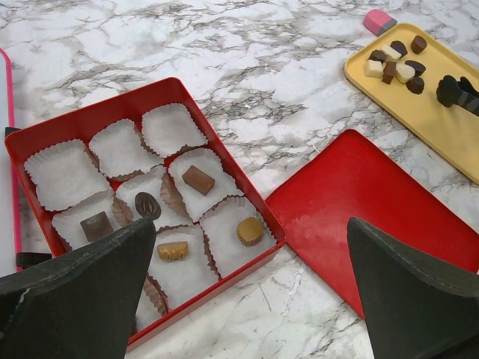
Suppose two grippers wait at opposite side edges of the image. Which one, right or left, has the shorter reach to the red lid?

right

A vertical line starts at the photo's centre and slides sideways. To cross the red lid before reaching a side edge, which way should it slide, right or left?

right

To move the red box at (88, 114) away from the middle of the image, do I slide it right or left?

left

